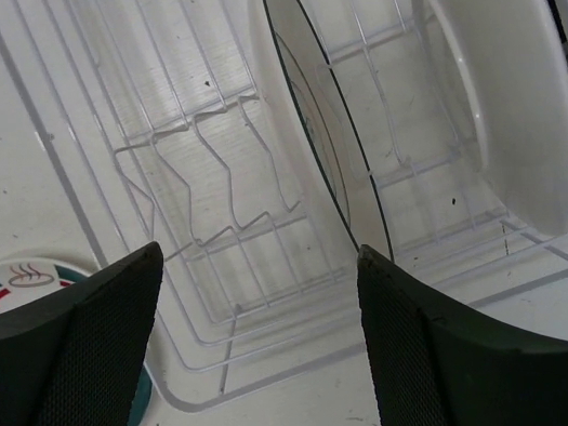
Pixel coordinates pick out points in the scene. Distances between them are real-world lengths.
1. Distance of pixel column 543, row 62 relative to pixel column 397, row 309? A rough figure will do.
Roughly 10 centimeters.
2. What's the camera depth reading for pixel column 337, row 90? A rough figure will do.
Roughly 34 centimeters.
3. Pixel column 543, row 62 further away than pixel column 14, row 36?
No.
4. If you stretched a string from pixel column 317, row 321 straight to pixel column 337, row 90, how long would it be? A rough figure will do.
Roughly 20 centimeters.
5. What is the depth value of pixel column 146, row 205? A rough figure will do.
Roughly 37 centimeters.
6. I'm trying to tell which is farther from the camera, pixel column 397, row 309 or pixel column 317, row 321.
Pixel column 317, row 321.
